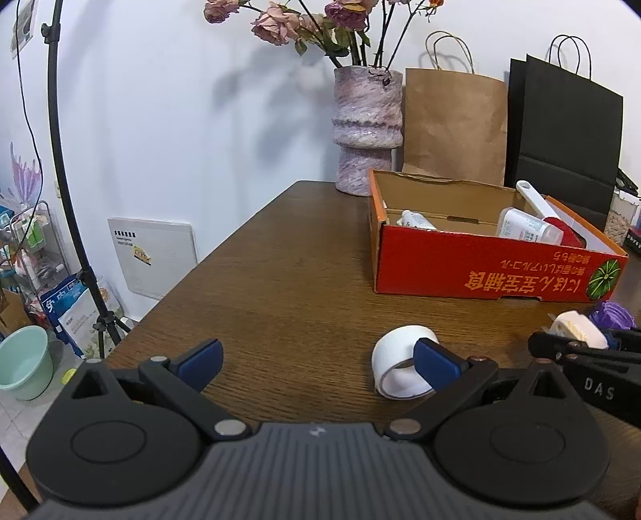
Operator: Taking depth into account, what's the distance between the surface at x=123, y=234 and the surface at x=270, y=274?
Robot: ~89.9cm
Operator: How far apart, point to point, are the surface at x=333, y=155 and the surface at x=266, y=182?
Robot: ~18.0cm
Operator: What's the extra depth of the surface at x=94, y=288 beyond the surface at x=317, y=419?
Robot: ~39.4cm
Operator: Quick one: depth of the surface at x=333, y=155?
Robot: ~62.8cm
Operator: Tell me how far into the scene the surface at x=270, y=274 sits, measured from the camera.
Robot: ~30.7cm
Operator: how far away is the surface at x=123, y=234 from the camera in this shot
Robot: ~91.1cm
Operator: Work out how far the surface at x=266, y=182 is from the camera's viewpoint.
Robot: ~69.9cm
